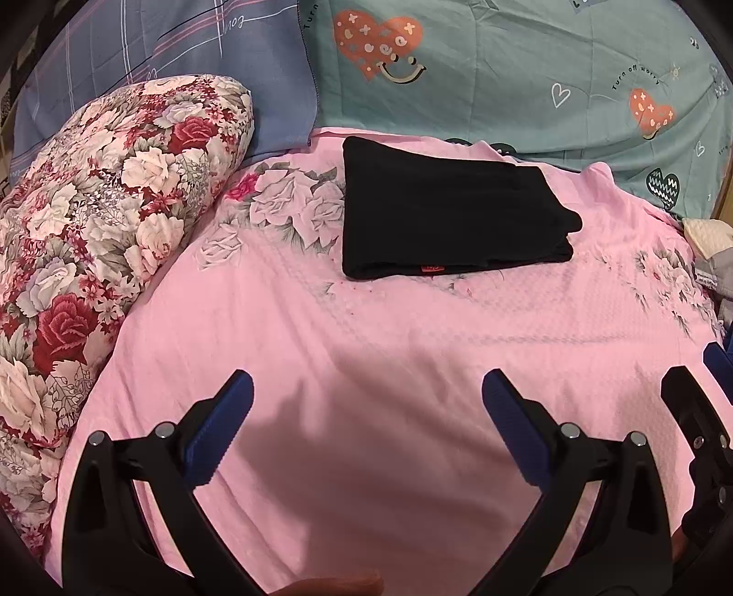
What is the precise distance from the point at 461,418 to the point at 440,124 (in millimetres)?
480

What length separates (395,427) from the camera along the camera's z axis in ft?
0.552

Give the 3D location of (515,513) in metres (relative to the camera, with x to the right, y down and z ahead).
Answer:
(0.098, 0.145, 0.122)

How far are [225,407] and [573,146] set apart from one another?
0.613 metres

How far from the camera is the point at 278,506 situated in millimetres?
129

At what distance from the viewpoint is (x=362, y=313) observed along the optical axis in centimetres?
23.0

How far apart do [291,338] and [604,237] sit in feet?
1.380

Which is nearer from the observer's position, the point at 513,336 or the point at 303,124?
the point at 513,336

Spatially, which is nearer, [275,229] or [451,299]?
[451,299]

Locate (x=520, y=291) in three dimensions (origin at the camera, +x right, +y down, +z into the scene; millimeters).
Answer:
(149, 0, 243)

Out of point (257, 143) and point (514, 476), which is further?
point (257, 143)

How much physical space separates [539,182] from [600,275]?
14.2 cm

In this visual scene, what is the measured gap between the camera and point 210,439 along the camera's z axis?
71 millimetres

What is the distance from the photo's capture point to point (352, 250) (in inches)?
9.17

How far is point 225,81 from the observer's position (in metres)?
0.300

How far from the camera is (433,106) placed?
0.412m

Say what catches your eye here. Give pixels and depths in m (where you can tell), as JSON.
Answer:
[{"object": "floral pillow", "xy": [106, 216]}, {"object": "pink floral sheet", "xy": [367, 367], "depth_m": 0.198}]

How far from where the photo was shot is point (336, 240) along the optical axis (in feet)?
0.930
